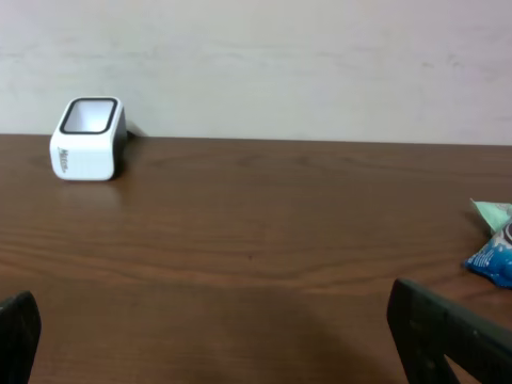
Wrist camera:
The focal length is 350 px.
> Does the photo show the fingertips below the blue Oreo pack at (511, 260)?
yes
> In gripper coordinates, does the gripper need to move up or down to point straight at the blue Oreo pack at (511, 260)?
down
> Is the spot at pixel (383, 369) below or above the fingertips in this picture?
below
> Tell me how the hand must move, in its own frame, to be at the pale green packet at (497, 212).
31.6 cm right / 10.6 cm down / 26.0 cm forward
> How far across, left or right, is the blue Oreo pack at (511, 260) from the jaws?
27.5 cm right
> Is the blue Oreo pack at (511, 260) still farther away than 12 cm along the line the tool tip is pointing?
yes
